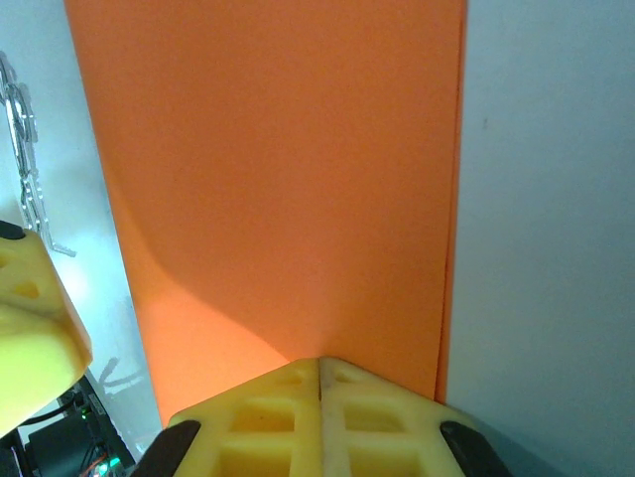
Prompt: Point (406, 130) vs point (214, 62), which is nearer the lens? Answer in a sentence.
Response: Point (406, 130) sits closer.

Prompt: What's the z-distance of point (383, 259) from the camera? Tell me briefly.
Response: Approximately 0.071 metres.

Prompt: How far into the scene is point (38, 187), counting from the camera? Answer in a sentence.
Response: Point (38, 187) sits about 0.377 metres away.

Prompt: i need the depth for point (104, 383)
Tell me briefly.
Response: Estimated at 0.373 metres.

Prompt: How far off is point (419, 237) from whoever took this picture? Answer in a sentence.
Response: That's 0.064 metres.

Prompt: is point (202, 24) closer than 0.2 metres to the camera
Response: Yep

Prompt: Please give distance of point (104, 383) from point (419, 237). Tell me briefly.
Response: About 0.405 metres.

